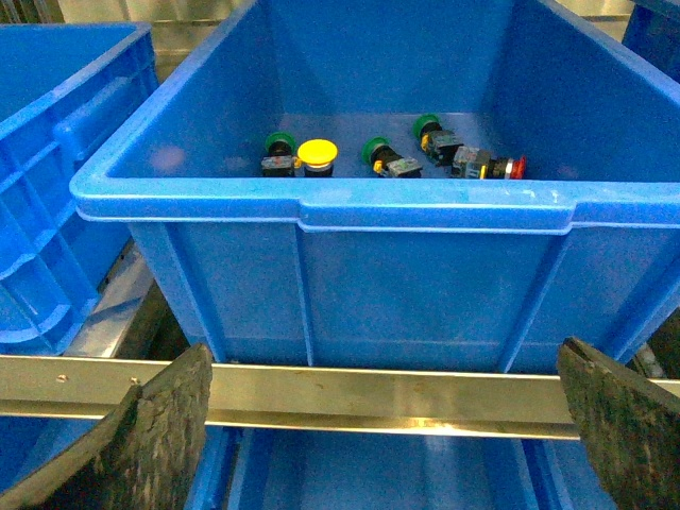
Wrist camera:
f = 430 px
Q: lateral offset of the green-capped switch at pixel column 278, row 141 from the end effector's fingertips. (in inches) 3.1 in left
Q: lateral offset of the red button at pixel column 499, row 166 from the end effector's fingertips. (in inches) 6.5 in right
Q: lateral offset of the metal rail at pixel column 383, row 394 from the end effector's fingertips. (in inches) 0.9 in right
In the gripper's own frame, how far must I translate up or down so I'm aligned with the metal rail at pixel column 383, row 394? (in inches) 6.0 in down
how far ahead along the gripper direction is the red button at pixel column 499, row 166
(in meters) 0.365 m
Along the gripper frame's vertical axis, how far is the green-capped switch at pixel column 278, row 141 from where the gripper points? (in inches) 2.4 in down
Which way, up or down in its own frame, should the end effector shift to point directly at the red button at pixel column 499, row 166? down
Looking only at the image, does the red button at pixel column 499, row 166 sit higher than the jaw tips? yes
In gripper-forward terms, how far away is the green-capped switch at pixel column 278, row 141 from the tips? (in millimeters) 436 mm
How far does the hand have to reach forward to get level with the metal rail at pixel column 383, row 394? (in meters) 0.126 m
